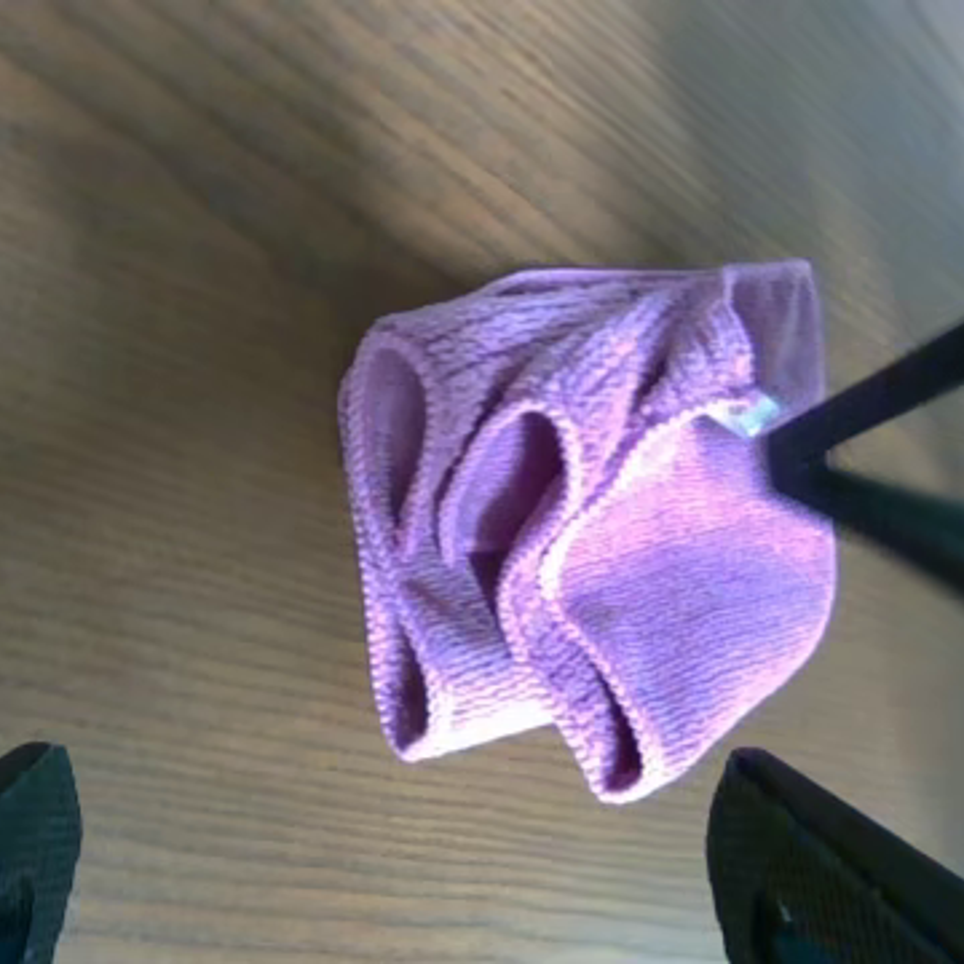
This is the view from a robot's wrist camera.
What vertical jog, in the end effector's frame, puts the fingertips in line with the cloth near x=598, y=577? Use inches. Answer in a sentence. Move the gripper 1.2 inches down.
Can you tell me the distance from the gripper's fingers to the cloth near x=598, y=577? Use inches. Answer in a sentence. The gap is 4.3 inches.
